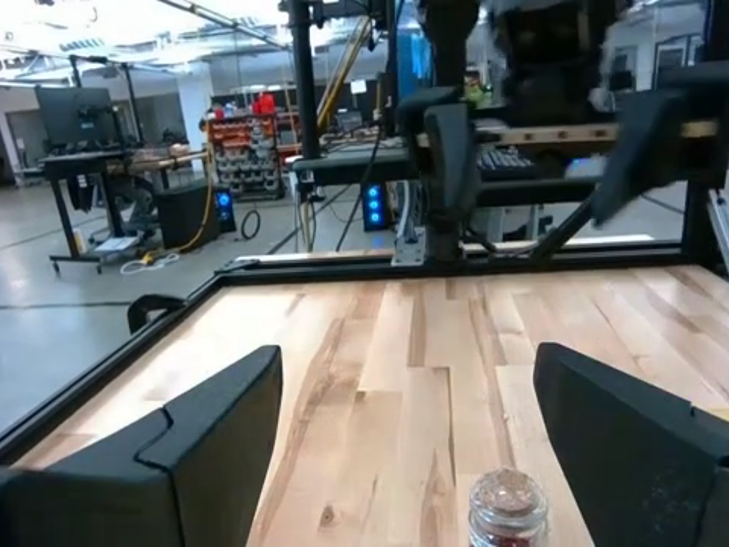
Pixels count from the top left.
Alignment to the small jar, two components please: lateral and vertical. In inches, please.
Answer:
2.5 right and 5.5 down
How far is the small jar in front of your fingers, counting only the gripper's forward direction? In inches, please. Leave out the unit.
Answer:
3.9
